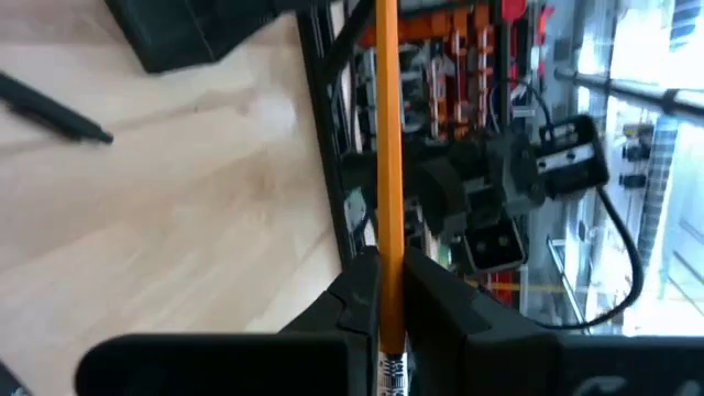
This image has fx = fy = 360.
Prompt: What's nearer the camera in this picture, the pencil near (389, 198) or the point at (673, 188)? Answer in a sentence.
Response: The pencil near (389, 198) and the point at (673, 188) differ in depth, and the closer of them is the pencil near (389, 198).

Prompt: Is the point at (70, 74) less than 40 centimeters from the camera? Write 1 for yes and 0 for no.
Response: 1

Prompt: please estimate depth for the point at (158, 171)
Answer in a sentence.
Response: Relative to the camera, the point at (158, 171) sits at a depth of 23.2 centimeters.

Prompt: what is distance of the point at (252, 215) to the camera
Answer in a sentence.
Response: Seen from the camera, the point at (252, 215) lies at a depth of 32.9 centimeters.

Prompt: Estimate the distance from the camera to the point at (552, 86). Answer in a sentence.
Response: Relative to the camera, the point at (552, 86) sits at a depth of 425.4 centimeters.

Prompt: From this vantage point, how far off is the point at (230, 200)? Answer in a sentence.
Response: From the lens, the point at (230, 200) is about 30.0 centimeters away.

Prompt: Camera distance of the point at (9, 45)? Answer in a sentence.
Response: The point at (9, 45) has a depth from the camera of 15.9 centimeters.

